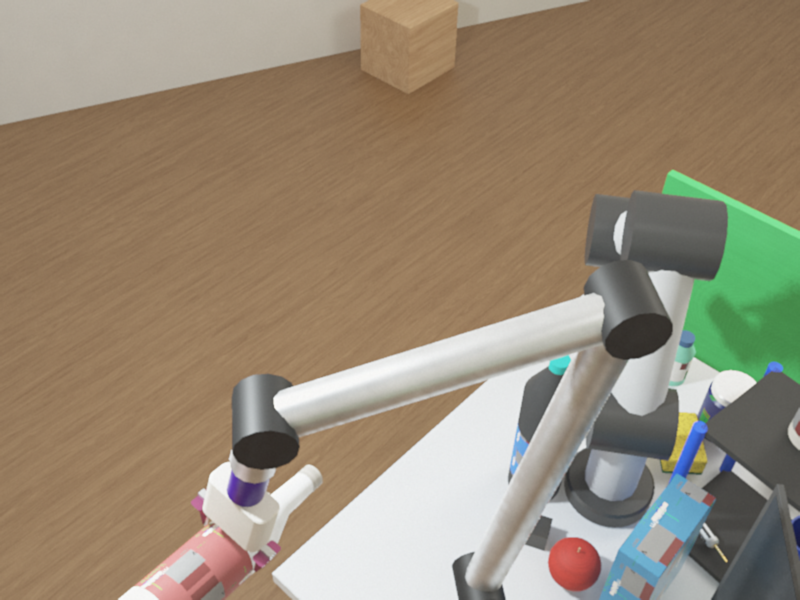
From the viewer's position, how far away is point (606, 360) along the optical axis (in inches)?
32.76

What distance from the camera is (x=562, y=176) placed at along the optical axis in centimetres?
305.5

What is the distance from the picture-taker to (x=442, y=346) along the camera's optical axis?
823mm

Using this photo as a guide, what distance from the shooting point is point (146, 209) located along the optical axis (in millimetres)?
2900

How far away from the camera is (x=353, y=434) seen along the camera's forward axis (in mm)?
2290

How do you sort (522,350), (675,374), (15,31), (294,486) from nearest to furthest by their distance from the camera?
(522,350), (294,486), (675,374), (15,31)

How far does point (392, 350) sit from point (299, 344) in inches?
10.31

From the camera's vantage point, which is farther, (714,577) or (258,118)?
(258,118)

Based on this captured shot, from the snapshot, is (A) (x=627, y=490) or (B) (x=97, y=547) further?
(B) (x=97, y=547)

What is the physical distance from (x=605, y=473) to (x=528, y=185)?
1.767m

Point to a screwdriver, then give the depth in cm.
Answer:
(710,538), 138.4 cm

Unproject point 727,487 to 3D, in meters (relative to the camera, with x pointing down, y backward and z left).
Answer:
(0.309, -1.471, -0.540)

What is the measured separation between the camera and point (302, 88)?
341.2 centimetres

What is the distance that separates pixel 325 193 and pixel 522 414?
5.808ft

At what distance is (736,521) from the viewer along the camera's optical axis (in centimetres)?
142.6

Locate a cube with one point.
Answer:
[540, 533]

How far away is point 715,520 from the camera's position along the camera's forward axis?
1.427 meters

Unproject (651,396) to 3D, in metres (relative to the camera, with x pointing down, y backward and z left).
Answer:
(0.137, -1.269, -0.358)

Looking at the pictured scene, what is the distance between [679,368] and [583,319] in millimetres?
869
